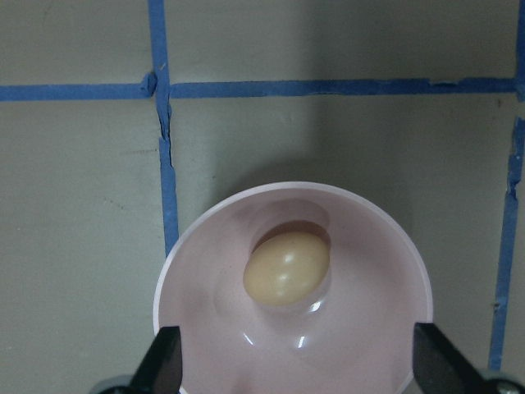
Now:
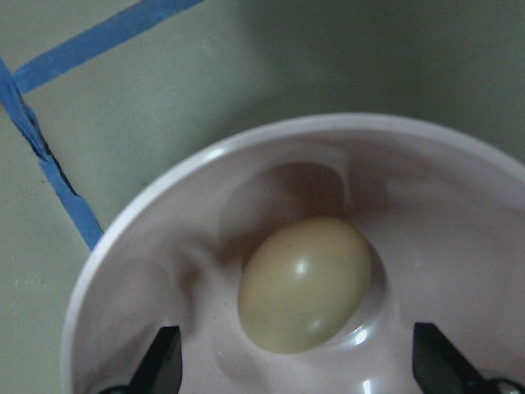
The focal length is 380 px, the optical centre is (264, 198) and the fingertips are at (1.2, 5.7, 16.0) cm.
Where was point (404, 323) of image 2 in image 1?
[335, 310]
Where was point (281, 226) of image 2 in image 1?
[289, 231]
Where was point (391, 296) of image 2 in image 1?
[331, 292]
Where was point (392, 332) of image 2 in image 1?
[326, 312]
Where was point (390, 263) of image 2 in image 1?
[339, 275]
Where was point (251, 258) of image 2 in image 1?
[265, 242]
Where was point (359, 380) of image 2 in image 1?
[296, 334]
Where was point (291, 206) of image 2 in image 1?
[298, 222]
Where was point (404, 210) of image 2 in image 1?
[354, 248]
